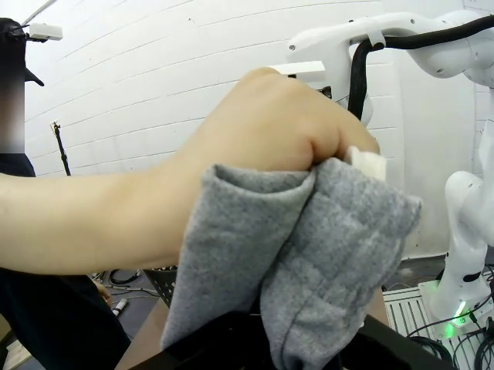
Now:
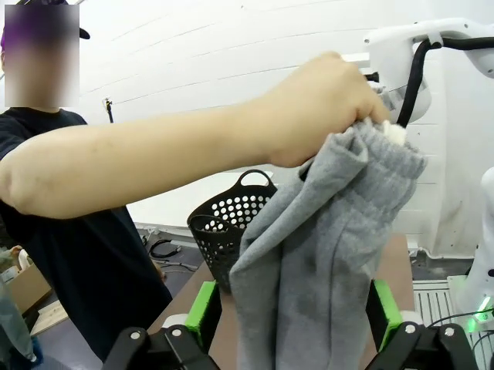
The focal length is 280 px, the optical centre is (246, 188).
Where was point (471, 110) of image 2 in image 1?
[427, 111]
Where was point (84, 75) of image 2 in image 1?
[33, 98]
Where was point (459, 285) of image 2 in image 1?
[432, 292]
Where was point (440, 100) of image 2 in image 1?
[394, 104]
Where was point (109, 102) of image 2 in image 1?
[57, 126]
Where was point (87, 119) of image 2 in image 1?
[37, 144]
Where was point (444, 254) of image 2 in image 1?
[410, 255]
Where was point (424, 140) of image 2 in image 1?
[381, 145]
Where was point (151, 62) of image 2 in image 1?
[98, 82]
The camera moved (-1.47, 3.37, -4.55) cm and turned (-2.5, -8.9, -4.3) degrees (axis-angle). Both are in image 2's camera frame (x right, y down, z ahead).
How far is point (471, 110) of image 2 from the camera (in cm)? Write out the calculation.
Match in image 1: (427, 111)
Lens distortion: too large to triangulate
Depth ≈ 123.8 cm
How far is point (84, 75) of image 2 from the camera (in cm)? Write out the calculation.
Match in image 1: (33, 98)
Lens distortion: too large to triangulate
Depth ≈ 217.6 cm
